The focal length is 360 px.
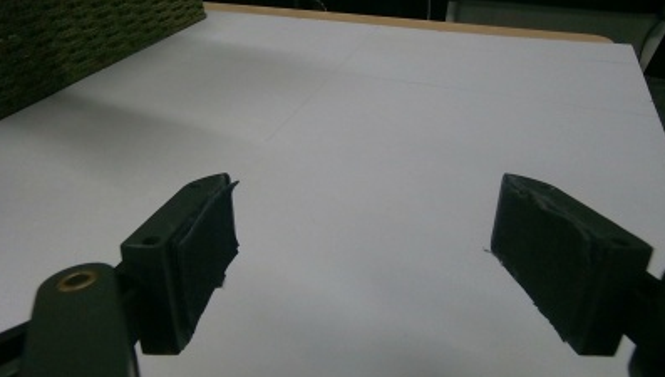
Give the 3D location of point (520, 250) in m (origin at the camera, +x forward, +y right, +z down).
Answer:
(0.092, 0.048, 0.016)

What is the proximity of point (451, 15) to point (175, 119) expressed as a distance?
5.310 feet

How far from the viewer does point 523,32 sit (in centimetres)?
46.9

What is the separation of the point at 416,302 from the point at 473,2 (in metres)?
1.703

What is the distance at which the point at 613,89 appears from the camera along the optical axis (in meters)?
0.317

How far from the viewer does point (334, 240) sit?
206mm

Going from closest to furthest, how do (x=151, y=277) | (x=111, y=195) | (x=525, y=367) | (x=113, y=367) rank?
(x=113, y=367) → (x=151, y=277) → (x=525, y=367) → (x=111, y=195)

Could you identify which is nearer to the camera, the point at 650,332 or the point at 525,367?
the point at 650,332

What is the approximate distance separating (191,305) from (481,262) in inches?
6.21

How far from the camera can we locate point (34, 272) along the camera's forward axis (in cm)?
20.0

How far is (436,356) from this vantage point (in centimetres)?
15.5

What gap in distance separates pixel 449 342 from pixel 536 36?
0.445 meters

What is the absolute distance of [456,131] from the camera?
281mm

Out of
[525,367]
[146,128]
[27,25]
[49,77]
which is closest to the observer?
[525,367]

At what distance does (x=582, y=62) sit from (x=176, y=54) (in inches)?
17.36

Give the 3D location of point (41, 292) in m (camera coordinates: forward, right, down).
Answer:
(0.062, -0.050, 0.018)

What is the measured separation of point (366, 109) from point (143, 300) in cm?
26.7

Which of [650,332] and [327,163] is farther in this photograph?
[327,163]

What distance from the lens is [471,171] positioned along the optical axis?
9.61 inches

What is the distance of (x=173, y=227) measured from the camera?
2.87 inches

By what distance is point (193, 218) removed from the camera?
0.078 meters

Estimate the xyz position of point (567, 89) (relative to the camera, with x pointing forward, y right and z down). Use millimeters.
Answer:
(321, 209, -88)

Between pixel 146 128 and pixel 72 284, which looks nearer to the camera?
pixel 72 284
